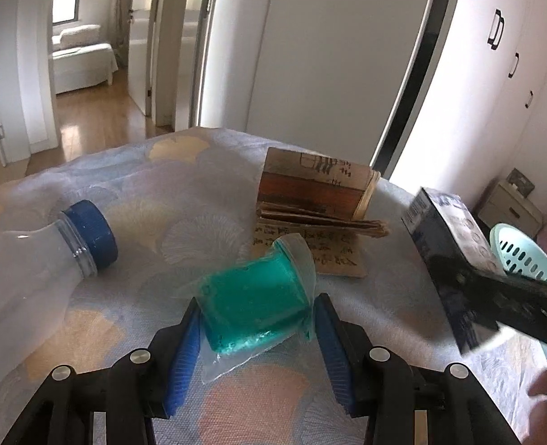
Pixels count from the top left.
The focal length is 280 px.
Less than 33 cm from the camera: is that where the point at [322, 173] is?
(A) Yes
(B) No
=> A
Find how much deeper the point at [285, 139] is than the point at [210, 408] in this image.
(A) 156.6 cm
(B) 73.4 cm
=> B
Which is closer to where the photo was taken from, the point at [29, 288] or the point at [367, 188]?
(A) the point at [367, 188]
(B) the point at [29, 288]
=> B
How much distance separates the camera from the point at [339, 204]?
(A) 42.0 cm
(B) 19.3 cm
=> B
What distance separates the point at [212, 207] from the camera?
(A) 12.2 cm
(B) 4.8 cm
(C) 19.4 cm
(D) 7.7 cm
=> C
